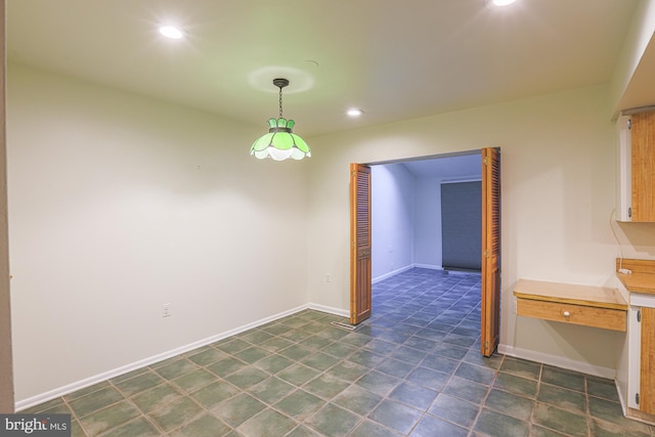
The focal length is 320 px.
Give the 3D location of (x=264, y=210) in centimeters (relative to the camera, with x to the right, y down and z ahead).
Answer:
(-86, -11, 442)

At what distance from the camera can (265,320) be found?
441 cm

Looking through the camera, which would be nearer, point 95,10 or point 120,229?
point 95,10

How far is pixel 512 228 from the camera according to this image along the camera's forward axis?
3387mm

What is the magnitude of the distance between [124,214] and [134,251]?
0.37 meters

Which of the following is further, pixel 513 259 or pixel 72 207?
pixel 513 259

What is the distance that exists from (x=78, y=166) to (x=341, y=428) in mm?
2994

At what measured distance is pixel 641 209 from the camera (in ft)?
8.13

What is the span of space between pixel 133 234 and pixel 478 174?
7.18m

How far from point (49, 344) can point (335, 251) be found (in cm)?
327

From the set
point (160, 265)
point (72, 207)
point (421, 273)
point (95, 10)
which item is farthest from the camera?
point (421, 273)

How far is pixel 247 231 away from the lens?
4191mm

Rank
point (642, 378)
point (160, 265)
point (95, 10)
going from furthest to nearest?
point (160, 265)
point (642, 378)
point (95, 10)

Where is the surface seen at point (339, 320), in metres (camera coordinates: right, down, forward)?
(0.16, 1.42, 4.48)

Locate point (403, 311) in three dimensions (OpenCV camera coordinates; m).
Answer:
(1.14, 1.40, 4.85)

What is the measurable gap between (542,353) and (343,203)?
9.44 ft

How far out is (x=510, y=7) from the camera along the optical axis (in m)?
1.84

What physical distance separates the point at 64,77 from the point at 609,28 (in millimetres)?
4037

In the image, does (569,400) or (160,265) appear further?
(160,265)

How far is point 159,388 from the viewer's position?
2.79m

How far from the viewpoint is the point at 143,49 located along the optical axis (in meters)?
2.31

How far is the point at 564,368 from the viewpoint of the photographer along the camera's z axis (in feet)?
10.0

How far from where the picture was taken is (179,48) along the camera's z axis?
2.30m
